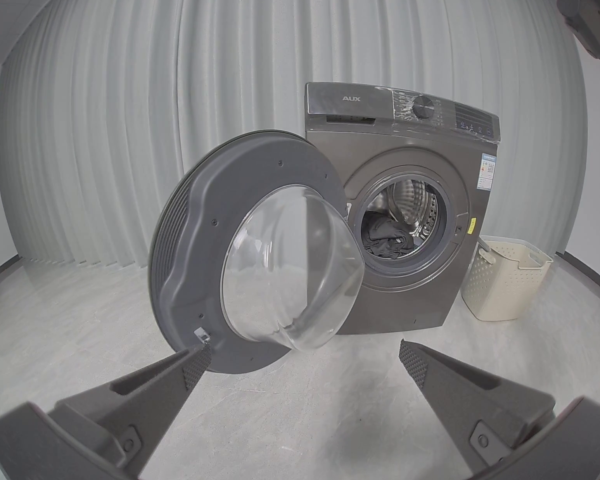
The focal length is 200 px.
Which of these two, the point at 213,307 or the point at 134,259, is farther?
the point at 134,259

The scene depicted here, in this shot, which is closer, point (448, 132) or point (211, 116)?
point (448, 132)

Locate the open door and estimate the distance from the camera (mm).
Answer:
(255,258), 254 mm

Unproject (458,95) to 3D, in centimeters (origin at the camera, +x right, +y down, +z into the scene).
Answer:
(83.7, -77.2, 75.1)

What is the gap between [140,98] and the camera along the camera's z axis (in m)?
0.78

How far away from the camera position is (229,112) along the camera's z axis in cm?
86.4

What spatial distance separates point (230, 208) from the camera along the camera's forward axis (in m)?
0.23

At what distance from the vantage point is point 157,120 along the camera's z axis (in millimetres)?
841

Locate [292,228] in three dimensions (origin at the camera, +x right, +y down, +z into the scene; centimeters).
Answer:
(-1.1, -1.6, 28.6)

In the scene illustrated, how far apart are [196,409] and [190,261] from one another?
23.49 inches

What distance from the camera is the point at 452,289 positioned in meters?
0.64

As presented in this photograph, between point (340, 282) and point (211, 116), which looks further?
point (211, 116)

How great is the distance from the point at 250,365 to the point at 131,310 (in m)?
0.95

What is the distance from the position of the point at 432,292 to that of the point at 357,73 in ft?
3.37

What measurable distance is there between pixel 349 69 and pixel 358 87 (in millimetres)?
578

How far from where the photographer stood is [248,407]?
19.27 inches

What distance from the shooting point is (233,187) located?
0.23 m

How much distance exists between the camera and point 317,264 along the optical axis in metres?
0.31
